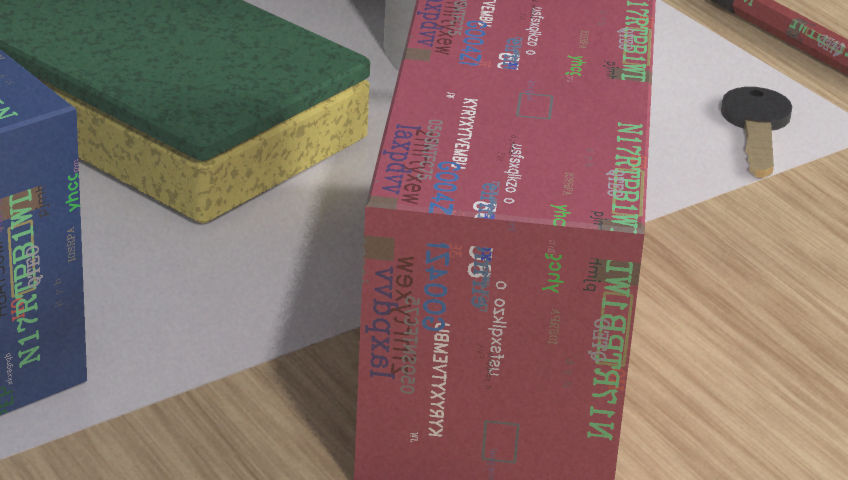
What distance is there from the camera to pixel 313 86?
0.615 m

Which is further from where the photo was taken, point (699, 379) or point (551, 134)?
point (699, 379)

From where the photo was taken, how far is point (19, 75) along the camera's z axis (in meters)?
0.509

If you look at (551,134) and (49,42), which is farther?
(49,42)

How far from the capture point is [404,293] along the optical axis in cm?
48.3

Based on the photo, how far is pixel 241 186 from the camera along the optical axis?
605 mm

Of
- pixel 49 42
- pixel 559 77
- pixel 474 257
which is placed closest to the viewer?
pixel 474 257

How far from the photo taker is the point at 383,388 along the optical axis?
19.56 inches

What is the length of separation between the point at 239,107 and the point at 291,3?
0.384 feet

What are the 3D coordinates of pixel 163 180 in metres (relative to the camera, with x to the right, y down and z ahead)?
(-0.070, -0.016, 0.602)

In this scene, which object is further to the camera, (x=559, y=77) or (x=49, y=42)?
(x=49, y=42)

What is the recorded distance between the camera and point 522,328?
1.589 feet

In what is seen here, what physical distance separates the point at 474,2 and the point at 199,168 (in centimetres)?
9.0

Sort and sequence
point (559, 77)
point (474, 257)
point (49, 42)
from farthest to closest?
1. point (49, 42)
2. point (559, 77)
3. point (474, 257)

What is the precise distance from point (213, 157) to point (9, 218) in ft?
0.329

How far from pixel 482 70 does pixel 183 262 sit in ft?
0.357

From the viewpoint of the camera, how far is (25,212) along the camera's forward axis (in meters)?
0.503

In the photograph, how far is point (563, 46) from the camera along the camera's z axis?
0.535 meters

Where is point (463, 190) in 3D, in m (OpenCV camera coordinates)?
(0.008, -0.010, 0.478)

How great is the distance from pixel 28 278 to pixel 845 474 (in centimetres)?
19.5

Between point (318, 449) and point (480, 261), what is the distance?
0.245 ft

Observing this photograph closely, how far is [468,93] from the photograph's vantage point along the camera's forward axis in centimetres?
51.3

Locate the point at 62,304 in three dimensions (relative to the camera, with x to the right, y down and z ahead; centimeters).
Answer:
(-8.4, 1.5, 52.3)
